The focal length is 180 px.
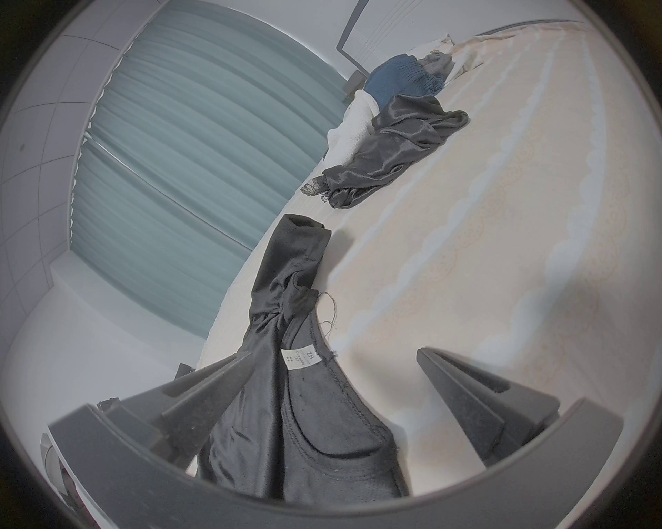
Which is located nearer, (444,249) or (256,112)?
(444,249)

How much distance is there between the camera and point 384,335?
0.361 ft

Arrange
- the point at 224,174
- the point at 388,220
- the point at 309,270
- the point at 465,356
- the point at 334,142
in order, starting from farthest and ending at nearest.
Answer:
the point at 224,174, the point at 334,142, the point at 309,270, the point at 388,220, the point at 465,356

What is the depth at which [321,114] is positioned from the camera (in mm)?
1177

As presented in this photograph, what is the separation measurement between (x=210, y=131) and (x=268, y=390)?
5.702ft

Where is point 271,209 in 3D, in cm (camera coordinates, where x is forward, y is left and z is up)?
(149.1, 51.6, 48.5)

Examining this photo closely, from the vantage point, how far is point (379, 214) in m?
0.191

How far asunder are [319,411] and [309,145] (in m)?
1.604

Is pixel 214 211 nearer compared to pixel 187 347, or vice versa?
pixel 214 211

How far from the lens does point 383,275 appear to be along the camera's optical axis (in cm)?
14.1

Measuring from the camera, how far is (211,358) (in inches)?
21.74

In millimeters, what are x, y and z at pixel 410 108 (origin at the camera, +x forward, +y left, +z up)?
(165, -99, 194)

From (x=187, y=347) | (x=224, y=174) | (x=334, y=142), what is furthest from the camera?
(x=187, y=347)

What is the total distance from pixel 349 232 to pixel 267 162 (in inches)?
56.23

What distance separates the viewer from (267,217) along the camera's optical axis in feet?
4.983

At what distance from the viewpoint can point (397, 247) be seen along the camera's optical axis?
14.5 cm

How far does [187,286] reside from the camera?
1675 millimetres

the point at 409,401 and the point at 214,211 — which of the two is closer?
the point at 409,401

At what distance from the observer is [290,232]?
177mm

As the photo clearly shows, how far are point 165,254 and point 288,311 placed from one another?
2100 millimetres

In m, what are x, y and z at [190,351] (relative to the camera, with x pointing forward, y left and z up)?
(1.828, 1.847, -1.146)

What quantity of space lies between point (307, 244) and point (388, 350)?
126mm

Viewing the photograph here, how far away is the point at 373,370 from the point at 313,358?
6.0 cm
